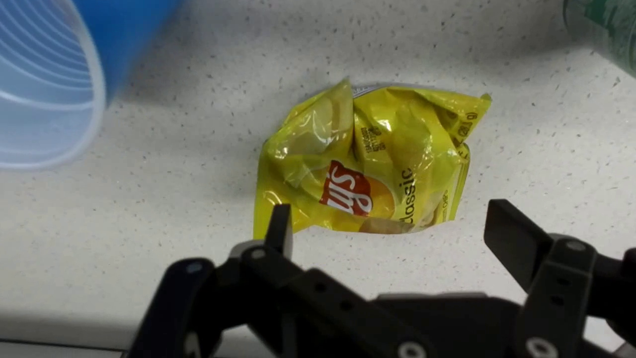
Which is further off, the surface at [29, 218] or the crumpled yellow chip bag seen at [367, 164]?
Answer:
surface at [29, 218]
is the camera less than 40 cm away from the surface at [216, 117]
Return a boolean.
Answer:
true
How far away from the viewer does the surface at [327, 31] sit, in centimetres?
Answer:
20.9
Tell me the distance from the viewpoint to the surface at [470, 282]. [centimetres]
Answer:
35.2
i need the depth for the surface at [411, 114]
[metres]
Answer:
0.218
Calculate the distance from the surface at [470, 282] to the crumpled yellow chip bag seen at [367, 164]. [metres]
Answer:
0.201
